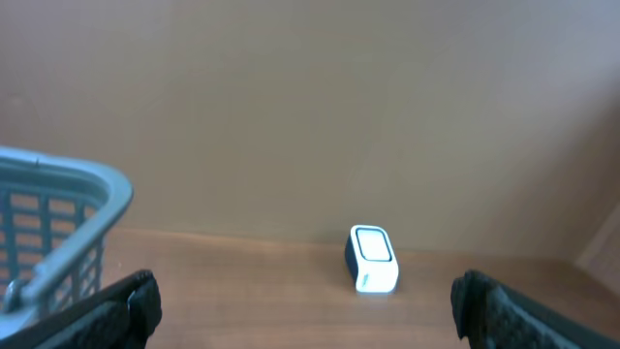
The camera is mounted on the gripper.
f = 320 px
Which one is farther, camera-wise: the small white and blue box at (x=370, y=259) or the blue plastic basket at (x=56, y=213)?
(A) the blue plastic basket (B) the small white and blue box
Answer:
(B) the small white and blue box
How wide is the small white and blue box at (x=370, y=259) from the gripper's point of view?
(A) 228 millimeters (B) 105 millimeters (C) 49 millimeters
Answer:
(B) 105 millimeters
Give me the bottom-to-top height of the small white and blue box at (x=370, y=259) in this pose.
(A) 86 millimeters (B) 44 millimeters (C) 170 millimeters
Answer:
(A) 86 millimeters
